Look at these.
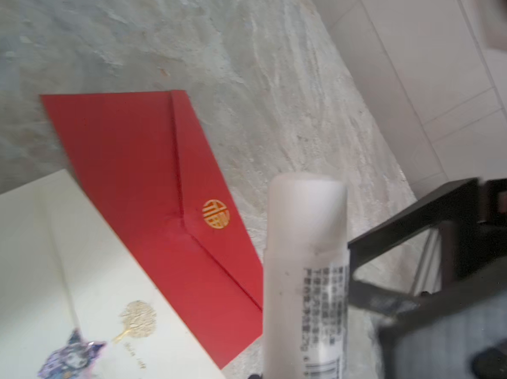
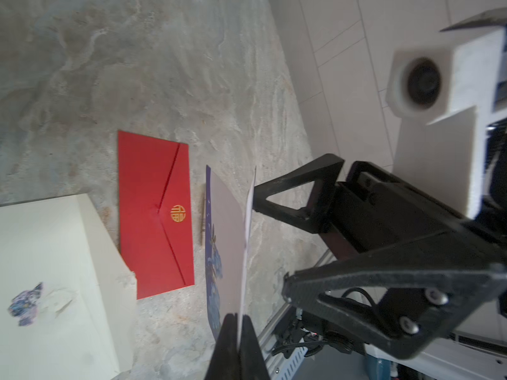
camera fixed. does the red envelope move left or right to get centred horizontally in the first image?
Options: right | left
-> right
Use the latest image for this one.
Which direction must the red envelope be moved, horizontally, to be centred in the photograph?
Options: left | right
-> right
